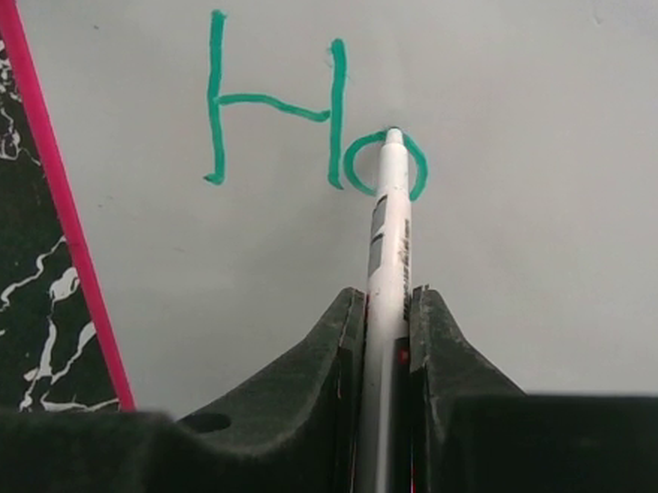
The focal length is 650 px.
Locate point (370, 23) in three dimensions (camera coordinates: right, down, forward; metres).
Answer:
(0.011, -0.060, 0.173)

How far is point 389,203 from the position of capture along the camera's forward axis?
0.16m

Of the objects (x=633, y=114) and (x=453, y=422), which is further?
(x=633, y=114)

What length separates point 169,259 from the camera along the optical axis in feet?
0.78

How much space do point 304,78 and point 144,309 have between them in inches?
4.60

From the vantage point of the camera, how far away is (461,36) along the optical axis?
6.82 inches

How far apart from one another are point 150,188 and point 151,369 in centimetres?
9.5

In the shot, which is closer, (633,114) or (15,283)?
(633,114)

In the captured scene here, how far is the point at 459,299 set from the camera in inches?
9.60

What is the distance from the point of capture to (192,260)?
0.780ft

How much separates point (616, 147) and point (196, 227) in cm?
14.1

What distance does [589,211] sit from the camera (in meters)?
0.21

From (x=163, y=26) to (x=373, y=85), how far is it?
0.06 meters

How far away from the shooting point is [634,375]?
0.884ft

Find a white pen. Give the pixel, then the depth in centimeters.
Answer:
[388,235], 15.1 centimeters

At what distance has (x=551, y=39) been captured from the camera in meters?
0.17

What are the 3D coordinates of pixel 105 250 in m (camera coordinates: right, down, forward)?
(-0.075, 0.001, 0.235)

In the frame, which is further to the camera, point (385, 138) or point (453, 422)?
point (385, 138)
